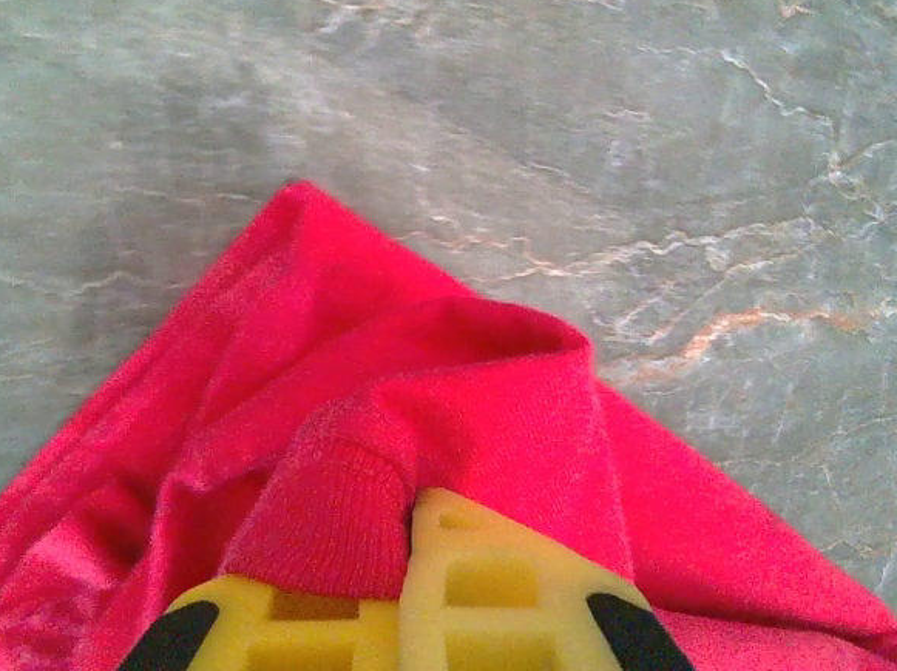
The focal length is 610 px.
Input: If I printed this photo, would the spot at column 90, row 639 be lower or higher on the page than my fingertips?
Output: Lower.
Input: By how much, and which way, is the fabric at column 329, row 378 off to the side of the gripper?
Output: 0.7 inches left.
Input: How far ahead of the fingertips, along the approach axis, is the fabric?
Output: 1.9 inches.
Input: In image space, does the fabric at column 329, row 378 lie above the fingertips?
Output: Yes.
